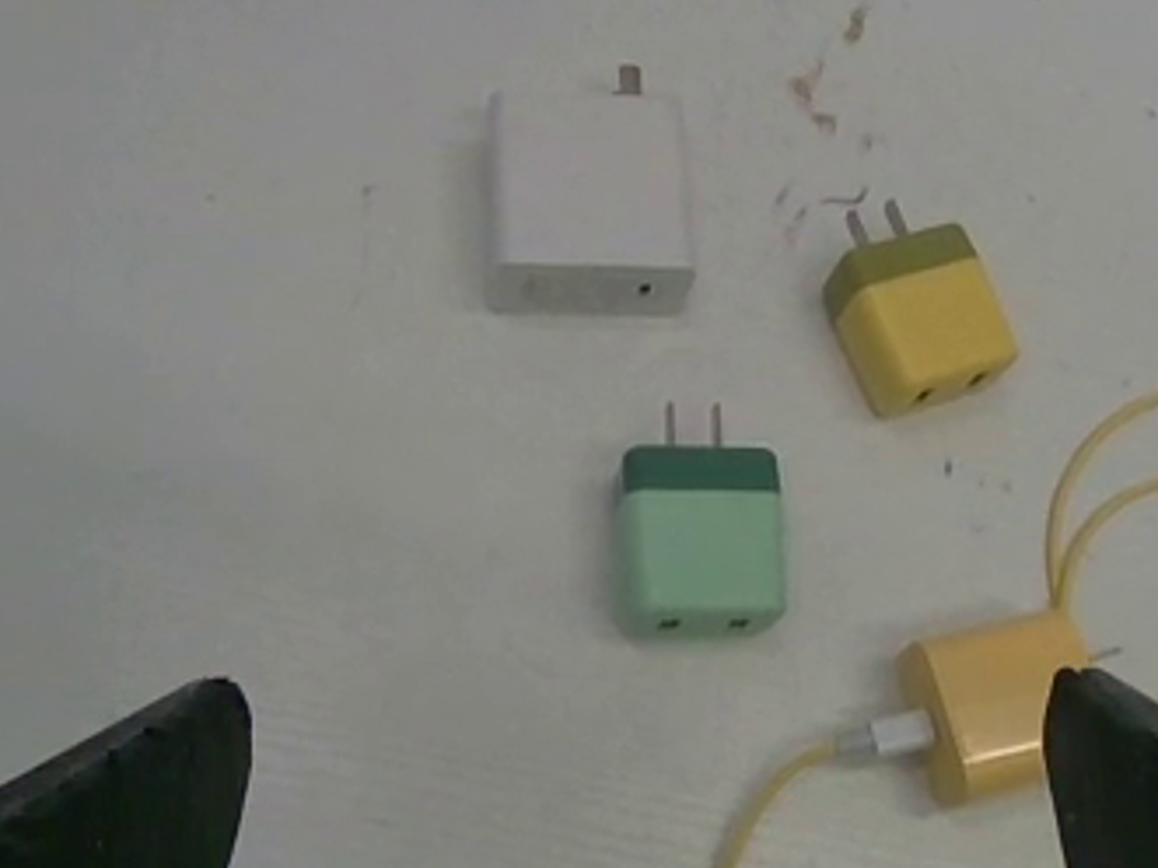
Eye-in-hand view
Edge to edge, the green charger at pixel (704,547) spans 4.2cm.
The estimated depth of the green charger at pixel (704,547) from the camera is 34.1cm.
